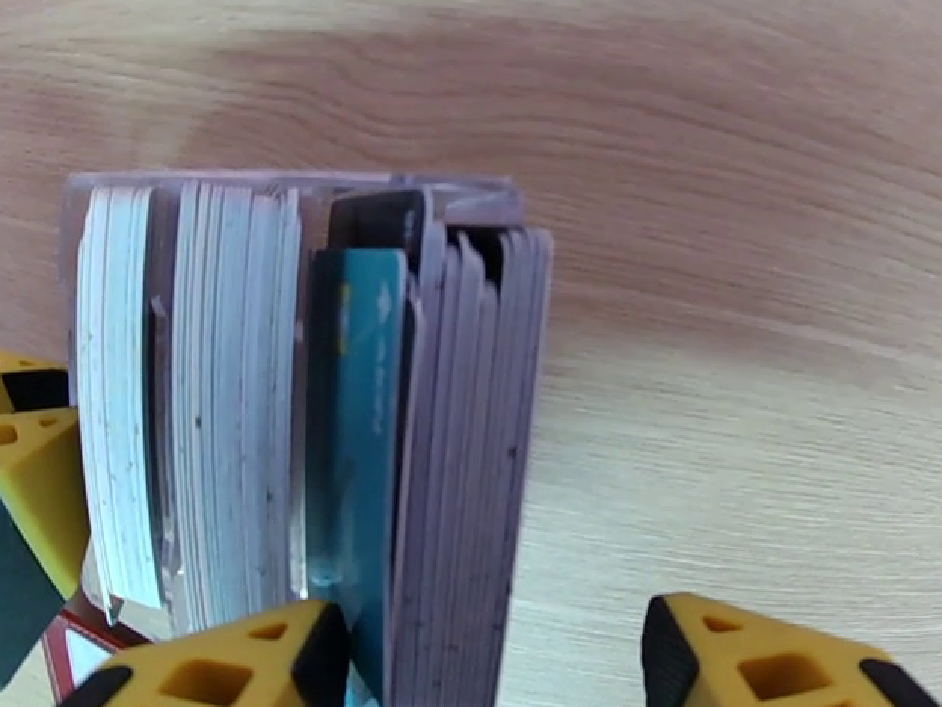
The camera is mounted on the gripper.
- For this image, determine the depth of the teal credit card at (355, 349). (Unit: inches) Leave out the unit.
= 3.2
- What would it take, sideways and vertically, for the arm to point at the teal credit card at (355, 349)? (Unit: inches)
= left 0.8, up 1.7
